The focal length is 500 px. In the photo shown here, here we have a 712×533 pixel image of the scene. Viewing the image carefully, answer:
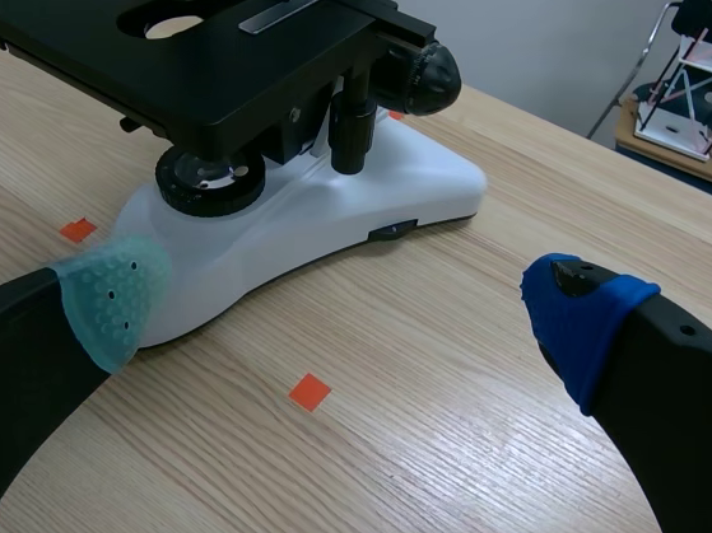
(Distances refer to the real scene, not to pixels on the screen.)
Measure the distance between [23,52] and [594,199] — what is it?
43.2cm

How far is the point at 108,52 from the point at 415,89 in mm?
165

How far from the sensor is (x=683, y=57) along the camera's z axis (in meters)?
1.040

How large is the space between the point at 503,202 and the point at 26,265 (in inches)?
14.70

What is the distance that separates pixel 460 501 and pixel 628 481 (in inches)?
4.25

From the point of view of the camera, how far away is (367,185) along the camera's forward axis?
0.356m

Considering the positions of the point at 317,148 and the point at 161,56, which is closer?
the point at 161,56

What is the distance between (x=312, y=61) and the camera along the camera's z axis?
211mm

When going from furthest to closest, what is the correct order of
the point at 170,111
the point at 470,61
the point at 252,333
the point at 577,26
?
the point at 470,61, the point at 577,26, the point at 252,333, the point at 170,111

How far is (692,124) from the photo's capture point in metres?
1.077

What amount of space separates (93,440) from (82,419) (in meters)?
0.016

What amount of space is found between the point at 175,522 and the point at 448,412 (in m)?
0.167

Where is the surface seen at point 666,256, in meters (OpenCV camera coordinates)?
(0.268, -0.009, 0.413)

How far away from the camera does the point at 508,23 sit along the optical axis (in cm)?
129.5

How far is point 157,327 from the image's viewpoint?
30.2 cm

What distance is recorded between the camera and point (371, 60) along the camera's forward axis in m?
0.259

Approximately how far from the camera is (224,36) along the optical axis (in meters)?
0.214

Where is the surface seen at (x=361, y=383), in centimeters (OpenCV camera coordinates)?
(0.4, 7.5, 32.2)

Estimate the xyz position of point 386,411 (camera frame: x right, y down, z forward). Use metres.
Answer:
(0.019, 0.091, 0.312)

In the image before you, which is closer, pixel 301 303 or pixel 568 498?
pixel 568 498

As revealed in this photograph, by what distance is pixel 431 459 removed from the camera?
296 mm

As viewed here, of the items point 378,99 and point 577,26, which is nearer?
point 378,99

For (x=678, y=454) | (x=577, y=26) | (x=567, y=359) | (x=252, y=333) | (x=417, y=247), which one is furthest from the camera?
(x=577, y=26)
